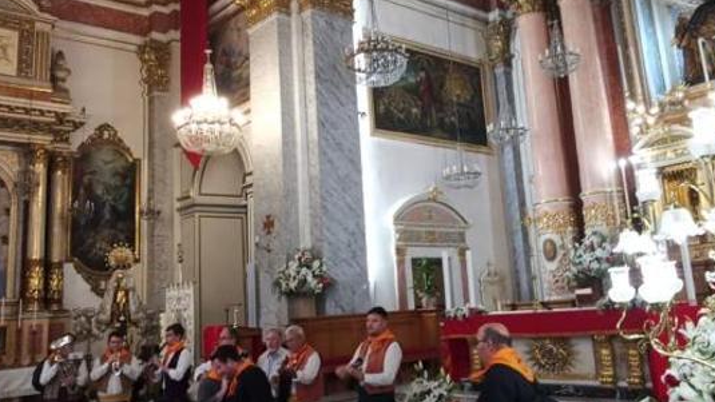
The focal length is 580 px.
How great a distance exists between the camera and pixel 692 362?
2.27 metres

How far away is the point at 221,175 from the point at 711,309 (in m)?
11.9

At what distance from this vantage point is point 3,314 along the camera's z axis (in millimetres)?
10774

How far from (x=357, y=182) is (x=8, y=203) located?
693 cm

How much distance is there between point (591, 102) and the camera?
10.9 m

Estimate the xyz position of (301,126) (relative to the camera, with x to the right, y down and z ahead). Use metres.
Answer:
(-0.94, -1.25, 10.04)

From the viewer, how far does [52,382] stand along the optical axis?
20.4 feet

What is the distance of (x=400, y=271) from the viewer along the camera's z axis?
10.8m

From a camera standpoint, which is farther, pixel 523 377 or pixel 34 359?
pixel 34 359

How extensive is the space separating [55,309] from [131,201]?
281 cm

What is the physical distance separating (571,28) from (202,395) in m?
9.90

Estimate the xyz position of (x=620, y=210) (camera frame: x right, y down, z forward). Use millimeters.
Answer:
(4795, 179, 10332)

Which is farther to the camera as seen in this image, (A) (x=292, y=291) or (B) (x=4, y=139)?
(B) (x=4, y=139)

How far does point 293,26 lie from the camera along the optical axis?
10443 mm

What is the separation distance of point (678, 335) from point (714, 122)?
2.26 metres

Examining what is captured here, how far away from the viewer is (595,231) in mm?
9938

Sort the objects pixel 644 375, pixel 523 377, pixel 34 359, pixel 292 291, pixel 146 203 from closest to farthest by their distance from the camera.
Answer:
pixel 523 377 < pixel 644 375 < pixel 292 291 < pixel 34 359 < pixel 146 203

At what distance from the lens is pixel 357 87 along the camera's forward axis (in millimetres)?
10979

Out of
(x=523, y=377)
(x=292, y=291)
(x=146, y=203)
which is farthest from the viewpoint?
(x=146, y=203)

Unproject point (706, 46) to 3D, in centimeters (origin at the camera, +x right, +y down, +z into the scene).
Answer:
(608, -268, 1004)

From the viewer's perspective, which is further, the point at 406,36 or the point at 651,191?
the point at 406,36

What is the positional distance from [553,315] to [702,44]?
701cm

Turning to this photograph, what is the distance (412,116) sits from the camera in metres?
11.8
